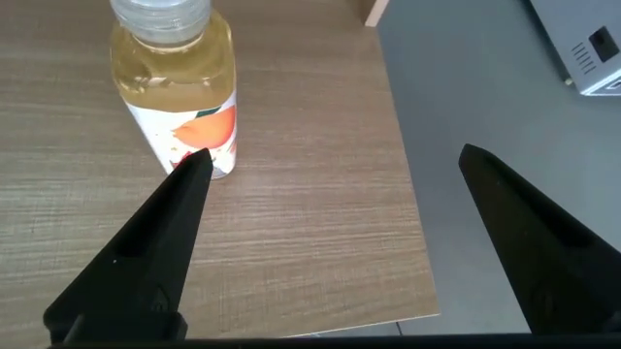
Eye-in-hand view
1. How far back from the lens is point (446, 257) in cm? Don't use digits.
One hundred eighteen centimetres.
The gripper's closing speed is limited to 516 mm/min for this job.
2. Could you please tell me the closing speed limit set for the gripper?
516 mm/min
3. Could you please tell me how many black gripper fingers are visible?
There are two black gripper fingers visible.
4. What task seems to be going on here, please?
Possibly reaching for the bottle
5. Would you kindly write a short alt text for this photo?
A robot gripper's view of a wooden surface with a clear-capped bottle of yellowish liquid standing on it.
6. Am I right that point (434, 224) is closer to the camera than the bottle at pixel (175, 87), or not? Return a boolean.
False
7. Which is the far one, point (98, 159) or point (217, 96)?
Point (98, 159).
